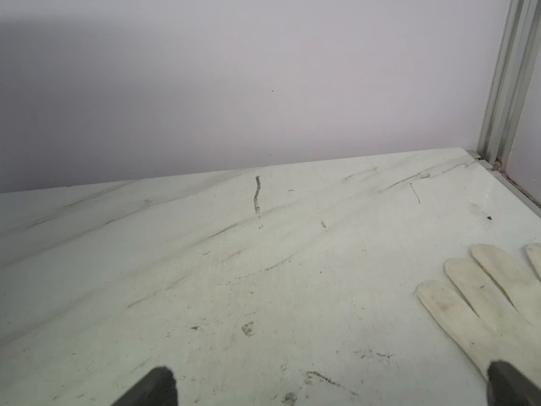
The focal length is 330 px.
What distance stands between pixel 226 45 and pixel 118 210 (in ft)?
0.665

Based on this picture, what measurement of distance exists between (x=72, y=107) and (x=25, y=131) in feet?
0.197

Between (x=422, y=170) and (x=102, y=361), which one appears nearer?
(x=102, y=361)

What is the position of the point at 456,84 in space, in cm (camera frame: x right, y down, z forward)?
(24.4, -14.6, 38.9)

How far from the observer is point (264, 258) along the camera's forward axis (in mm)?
290

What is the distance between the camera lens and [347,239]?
0.295 metres

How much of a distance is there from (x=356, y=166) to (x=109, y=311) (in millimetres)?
282

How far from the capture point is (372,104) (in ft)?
1.322

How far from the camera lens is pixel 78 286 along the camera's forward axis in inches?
11.61

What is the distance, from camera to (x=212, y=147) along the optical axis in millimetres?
432

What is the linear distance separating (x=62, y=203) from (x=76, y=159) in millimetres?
62

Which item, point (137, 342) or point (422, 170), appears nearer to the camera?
point (137, 342)

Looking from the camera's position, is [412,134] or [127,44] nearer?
[127,44]

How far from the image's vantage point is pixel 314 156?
0.438 meters

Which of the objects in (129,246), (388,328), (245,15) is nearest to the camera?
(388,328)

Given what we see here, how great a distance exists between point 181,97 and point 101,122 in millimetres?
97

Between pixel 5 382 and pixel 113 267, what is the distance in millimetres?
94

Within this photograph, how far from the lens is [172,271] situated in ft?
0.962

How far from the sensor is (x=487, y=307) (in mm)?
212

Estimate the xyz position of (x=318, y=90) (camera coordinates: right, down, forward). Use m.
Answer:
(0.061, -0.130, 0.395)

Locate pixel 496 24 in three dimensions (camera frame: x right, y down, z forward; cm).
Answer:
(27.6, -20.5, 35.2)

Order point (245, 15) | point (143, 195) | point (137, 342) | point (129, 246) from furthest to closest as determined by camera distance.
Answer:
point (143, 195), point (245, 15), point (129, 246), point (137, 342)

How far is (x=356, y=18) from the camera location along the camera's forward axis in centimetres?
35.4
